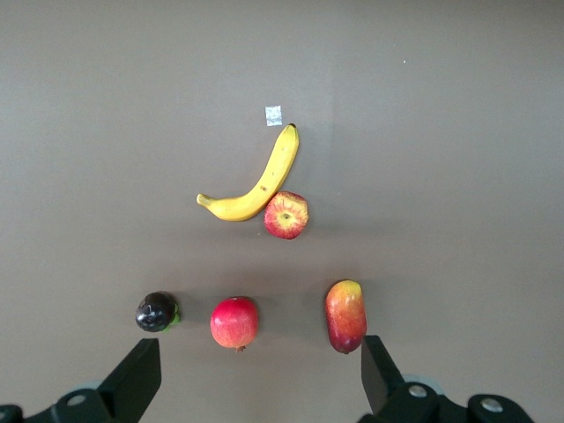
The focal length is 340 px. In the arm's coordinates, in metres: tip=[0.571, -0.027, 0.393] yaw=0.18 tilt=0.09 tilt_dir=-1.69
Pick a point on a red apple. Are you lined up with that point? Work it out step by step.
Red apple: at (286, 216)
Going straight down, the gripper lands at: (283, 217)
Gap right in the picture ≈ 0.004 m
Gap up in the picture ≈ 0.002 m
Picture right, in the arm's axes = (cos(yaw), sin(yaw)) = (cos(0.18), sin(0.18)) = (0.984, 0.179)
Picture up, in the arm's axes = (-sin(yaw), cos(yaw)) = (-0.179, 0.984)
Move = gap right × picture right + gap up × picture up = 0.004 × (0.984, 0.179) + 0.002 × (-0.179, 0.984) = (0.004, 0.003) m
Goal = tip + move = (0.571, -0.027) + (0.004, 0.003) = (0.575, -0.024) m
Length of the move = √(0.004² + 0.003²) = 0.005 m
Lined up (within 0.02 m)? 0.005 < 0.02, so yes
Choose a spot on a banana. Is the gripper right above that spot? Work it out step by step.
Banana: at (238, 209)
Going straight down, the gripper lands at: (283, 217)
Gap right in the picture ≈ -0.070 m
Gap up in the picture ≈ 0.010 m
Picture right, in the arm's axes = (cos(yaw), sin(yaw)) = (cos(0.18), sin(0.18)) = (0.984, 0.179)
Picture up, in the arm's axes = (-sin(yaw), cos(yaw)) = (-0.179, 0.984)
Move = gap right × picture right + gap up × picture up = -0.070 × (0.984, 0.179) + 0.010 × (-0.179, 0.984) = (-0.071, -0.003) m
Goal = tip + move = (0.571, -0.027) + (-0.071, -0.003) = (0.500, -0.030) m
Length of the move = √((-0.071)² + (-0.003)²) = 0.071 m
Lined up (within 0.02 m)? 0.071 ≥ 0.02, so no
